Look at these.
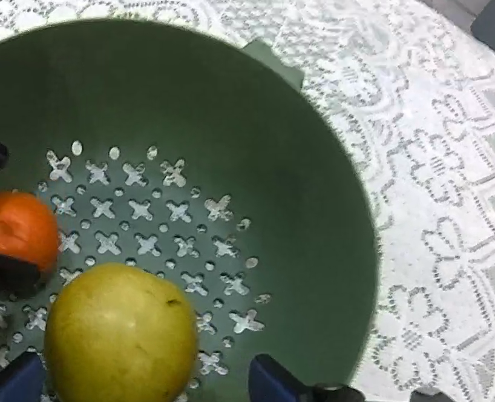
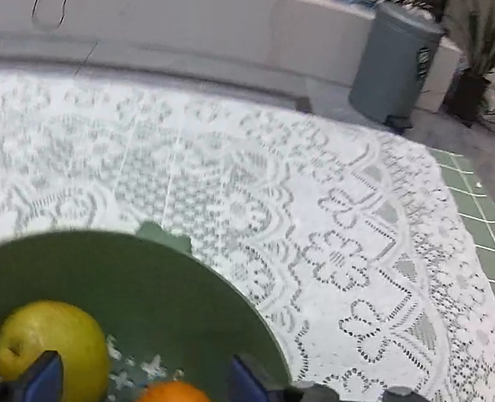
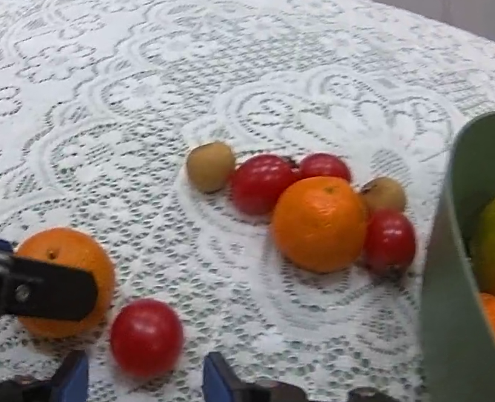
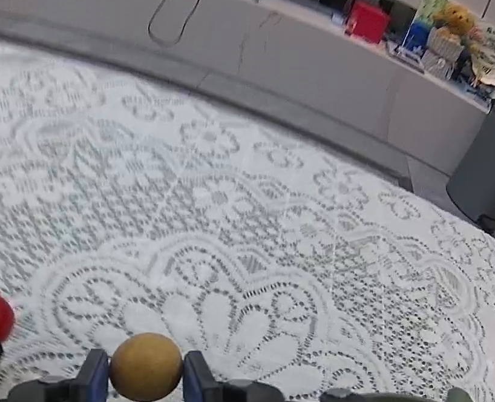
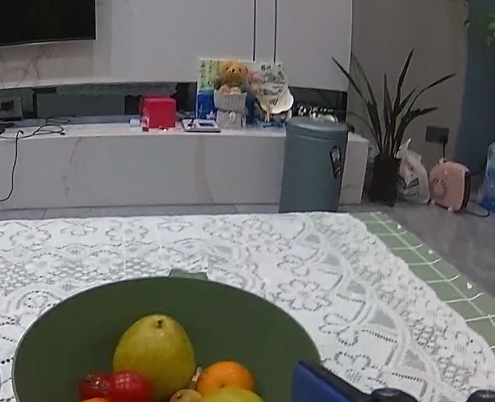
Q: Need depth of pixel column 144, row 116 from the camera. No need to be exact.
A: Approx. 192 cm.
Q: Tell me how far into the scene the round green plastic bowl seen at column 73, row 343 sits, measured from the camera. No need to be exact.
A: Approx. 30 cm.
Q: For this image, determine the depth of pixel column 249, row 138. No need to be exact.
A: Approx. 188 cm.
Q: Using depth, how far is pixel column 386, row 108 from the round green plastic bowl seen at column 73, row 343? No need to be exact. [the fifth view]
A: Approx. 204 cm.
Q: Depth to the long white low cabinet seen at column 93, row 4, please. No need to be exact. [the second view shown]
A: Approx. 151 cm.
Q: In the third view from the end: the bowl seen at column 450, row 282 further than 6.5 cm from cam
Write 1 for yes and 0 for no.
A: 1
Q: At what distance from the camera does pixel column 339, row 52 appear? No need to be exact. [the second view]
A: Approx. 166 cm.
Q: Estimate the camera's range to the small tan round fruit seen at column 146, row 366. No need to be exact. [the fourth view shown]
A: Approx. 13 cm.
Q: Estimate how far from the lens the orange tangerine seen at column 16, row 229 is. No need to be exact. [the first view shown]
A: Approx. 17 cm.
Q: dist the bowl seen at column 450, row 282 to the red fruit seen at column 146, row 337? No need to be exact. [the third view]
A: Approx. 11 cm.
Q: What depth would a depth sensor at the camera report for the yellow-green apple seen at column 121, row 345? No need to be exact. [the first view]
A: Approx. 13 cm.
